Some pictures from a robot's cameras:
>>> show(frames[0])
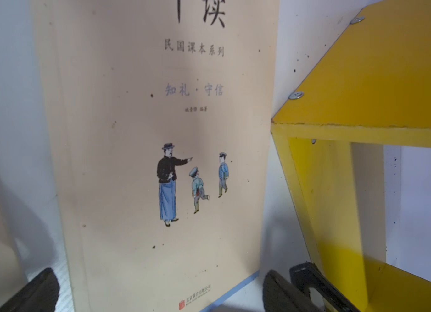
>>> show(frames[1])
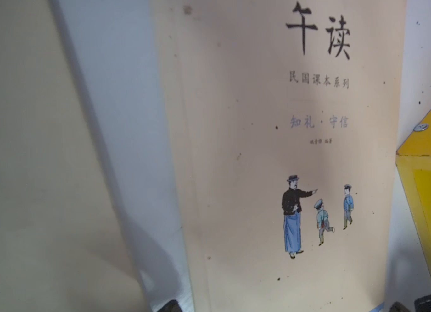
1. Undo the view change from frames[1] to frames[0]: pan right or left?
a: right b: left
b: left
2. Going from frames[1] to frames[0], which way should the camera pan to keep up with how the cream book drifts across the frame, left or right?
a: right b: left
b: left
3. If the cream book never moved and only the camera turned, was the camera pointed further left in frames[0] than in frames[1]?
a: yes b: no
b: no
